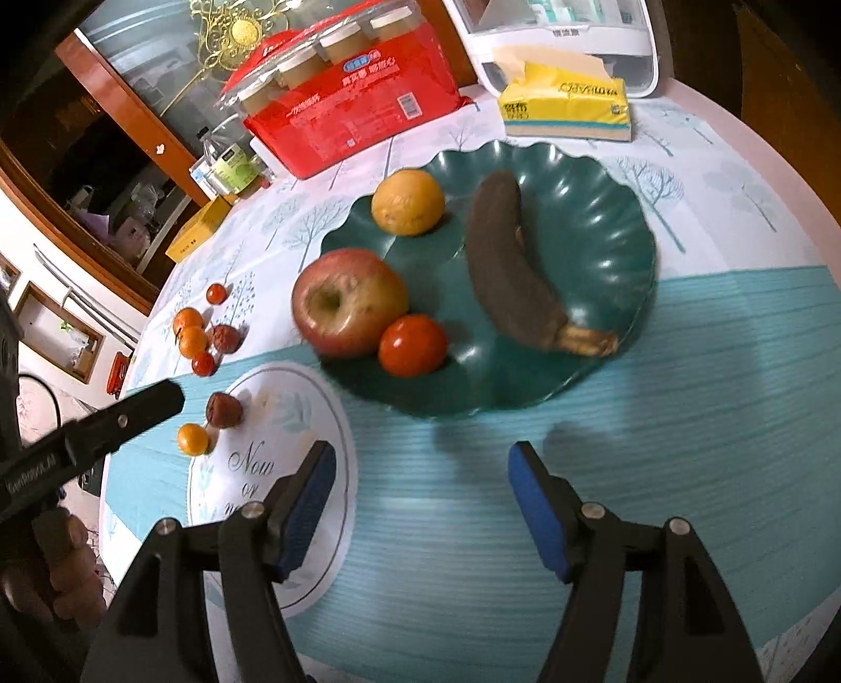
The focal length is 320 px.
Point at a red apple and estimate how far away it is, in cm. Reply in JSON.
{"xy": [346, 297], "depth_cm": 16.1}
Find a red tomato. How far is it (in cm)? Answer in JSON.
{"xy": [413, 344], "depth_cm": 15.9}
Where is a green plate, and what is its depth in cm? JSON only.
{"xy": [591, 236], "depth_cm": 17.1}
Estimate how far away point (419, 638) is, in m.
0.120
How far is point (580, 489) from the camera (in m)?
0.128
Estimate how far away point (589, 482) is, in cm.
12.8
